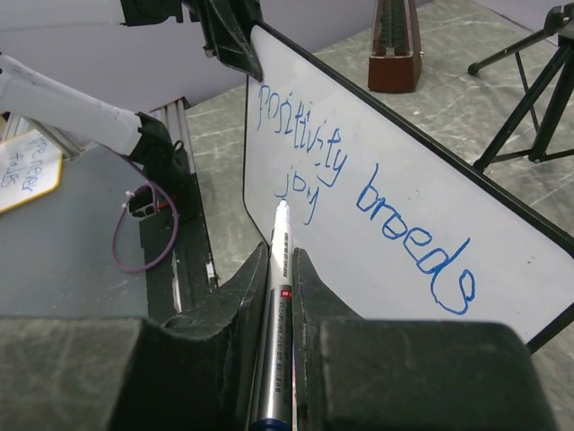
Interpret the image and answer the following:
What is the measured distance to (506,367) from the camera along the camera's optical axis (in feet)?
0.104

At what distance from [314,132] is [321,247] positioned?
125mm

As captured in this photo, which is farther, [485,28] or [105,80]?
[105,80]

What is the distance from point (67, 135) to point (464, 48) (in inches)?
36.57

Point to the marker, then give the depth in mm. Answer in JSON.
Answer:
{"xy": [281, 269], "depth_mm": 131}

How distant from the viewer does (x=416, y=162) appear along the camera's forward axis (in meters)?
0.251

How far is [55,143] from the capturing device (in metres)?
0.845

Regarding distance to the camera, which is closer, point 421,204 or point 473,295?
point 473,295

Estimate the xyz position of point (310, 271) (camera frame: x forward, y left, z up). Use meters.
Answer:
(0.119, -0.006, -0.019)

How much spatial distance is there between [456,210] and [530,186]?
0.364m

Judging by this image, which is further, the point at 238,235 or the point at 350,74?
the point at 350,74

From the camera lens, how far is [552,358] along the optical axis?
385 mm

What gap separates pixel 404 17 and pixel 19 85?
59.1 centimetres

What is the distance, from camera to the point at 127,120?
0.552m

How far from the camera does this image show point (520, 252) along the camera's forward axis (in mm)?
203

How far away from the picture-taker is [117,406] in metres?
0.032

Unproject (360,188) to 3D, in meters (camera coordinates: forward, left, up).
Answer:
(0.311, -0.058, 0.023)

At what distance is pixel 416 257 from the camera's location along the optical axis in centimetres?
27.1
